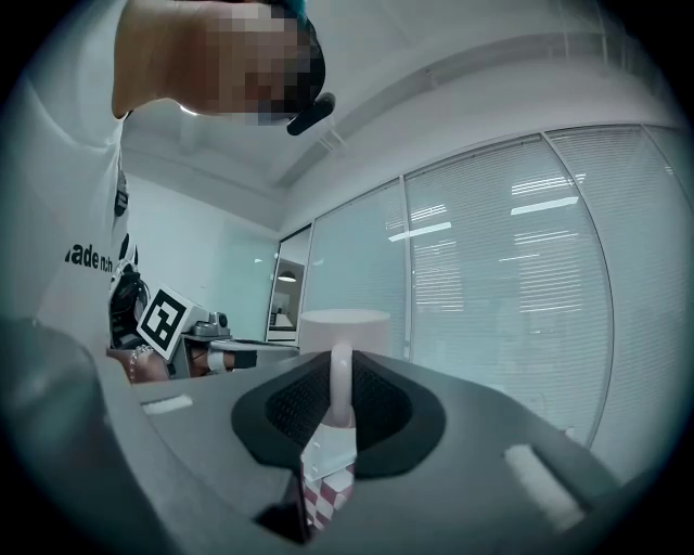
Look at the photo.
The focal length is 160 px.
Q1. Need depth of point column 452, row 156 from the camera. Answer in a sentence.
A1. From where the picture was taken, point column 452, row 156 is about 98.0 centimeters away.

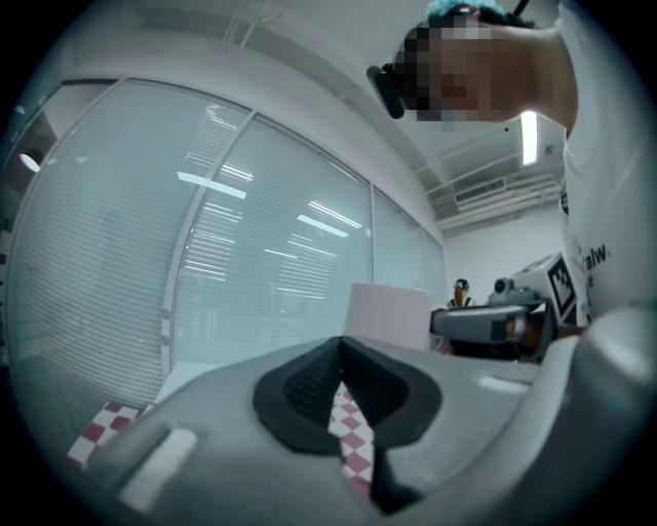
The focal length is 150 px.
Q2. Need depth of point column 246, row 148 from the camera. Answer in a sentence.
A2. From where the picture was taken, point column 246, row 148 is about 76.5 centimeters away.

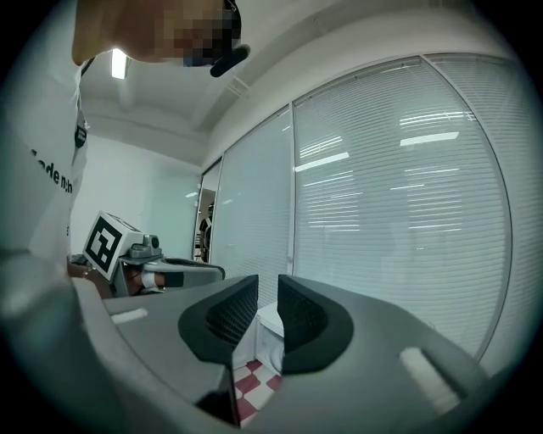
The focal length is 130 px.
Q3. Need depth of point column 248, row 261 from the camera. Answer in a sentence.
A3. From where the picture was taken, point column 248, row 261 is about 107.2 centimeters away.

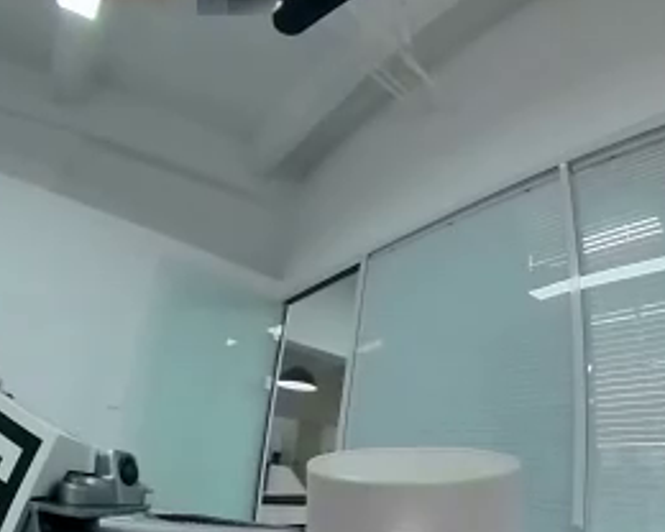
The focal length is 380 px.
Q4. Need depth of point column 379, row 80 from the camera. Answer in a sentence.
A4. From where the picture was taken, point column 379, row 80 is about 256.1 centimeters away.

